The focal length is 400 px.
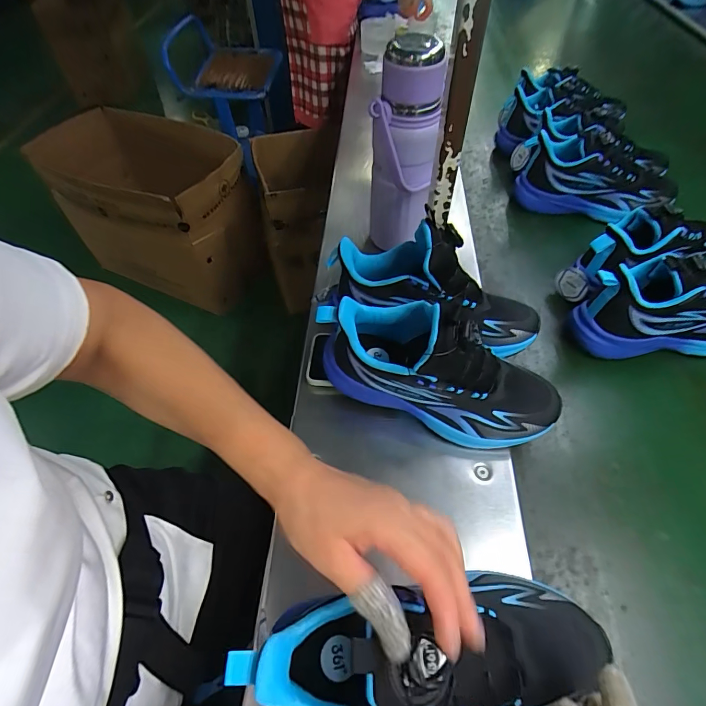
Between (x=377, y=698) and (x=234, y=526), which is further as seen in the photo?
(x=234, y=526)

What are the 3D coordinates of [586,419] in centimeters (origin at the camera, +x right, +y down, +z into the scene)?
(27.6, 7.8, 47.8)

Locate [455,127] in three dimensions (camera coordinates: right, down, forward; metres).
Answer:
(0.094, -0.208, 0.361)

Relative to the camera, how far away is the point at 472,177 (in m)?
0.777

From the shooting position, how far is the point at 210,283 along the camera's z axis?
51.95 inches

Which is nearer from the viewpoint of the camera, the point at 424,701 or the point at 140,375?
the point at 424,701

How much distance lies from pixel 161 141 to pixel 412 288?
1282mm

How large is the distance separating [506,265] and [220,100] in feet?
3.888

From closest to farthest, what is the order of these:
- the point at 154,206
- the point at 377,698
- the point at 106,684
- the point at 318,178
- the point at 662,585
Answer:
the point at 377,698
the point at 106,684
the point at 662,585
the point at 154,206
the point at 318,178

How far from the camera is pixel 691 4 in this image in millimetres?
1287

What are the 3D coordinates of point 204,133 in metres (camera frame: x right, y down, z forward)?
(-0.455, -0.672, 1.201)

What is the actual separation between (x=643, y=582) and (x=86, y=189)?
56.11 inches

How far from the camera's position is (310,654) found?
0.996 ft

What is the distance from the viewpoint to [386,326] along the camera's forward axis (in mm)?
418

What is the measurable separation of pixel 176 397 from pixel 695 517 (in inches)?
19.91

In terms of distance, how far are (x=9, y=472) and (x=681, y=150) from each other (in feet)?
3.443

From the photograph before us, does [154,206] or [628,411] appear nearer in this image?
[628,411]

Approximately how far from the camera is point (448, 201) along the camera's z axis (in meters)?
0.418

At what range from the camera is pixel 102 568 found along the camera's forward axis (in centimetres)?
28.3

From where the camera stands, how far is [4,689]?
16.3 cm

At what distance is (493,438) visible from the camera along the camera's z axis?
0.412 meters

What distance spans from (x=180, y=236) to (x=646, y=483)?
1.227m

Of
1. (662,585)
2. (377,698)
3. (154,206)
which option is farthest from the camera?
(154,206)
